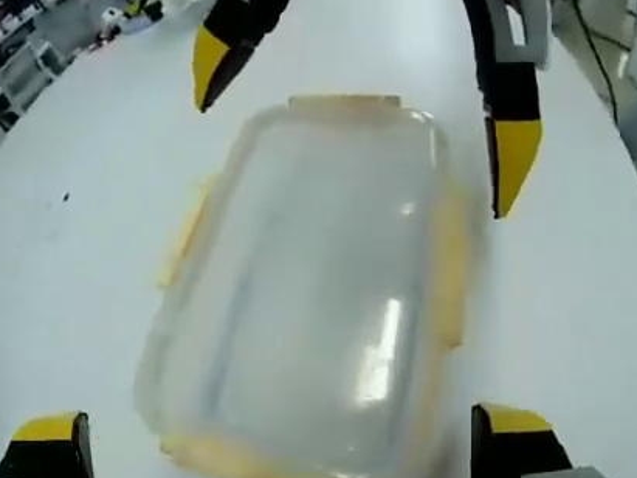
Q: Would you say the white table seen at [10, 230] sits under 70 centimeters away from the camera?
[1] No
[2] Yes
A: [2] Yes
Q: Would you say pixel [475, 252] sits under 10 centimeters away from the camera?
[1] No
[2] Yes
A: [1] No
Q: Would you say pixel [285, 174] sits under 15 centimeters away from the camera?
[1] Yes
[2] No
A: [2] No
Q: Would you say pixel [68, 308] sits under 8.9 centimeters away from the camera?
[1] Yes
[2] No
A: [2] No
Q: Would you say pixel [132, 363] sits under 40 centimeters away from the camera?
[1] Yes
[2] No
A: [1] Yes
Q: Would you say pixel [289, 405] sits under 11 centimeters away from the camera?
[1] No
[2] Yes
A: [1] No
